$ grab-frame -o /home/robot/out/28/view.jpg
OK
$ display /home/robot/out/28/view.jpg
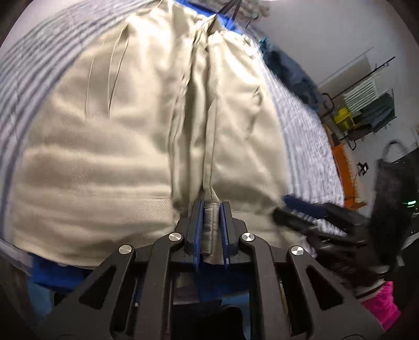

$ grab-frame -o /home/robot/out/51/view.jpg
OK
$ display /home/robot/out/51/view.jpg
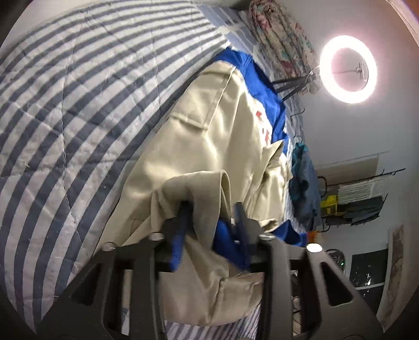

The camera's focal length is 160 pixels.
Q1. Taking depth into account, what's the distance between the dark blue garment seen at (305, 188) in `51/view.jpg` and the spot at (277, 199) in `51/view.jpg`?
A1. 24.7 cm.

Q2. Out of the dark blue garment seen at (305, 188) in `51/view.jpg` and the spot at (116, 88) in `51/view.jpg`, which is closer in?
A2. The spot at (116, 88) in `51/view.jpg`.

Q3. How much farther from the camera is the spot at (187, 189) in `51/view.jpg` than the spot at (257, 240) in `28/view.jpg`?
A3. 3.2 cm.

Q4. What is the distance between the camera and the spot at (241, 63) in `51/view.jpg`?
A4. 31.1 cm.

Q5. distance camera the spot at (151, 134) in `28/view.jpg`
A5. 13.6 cm.

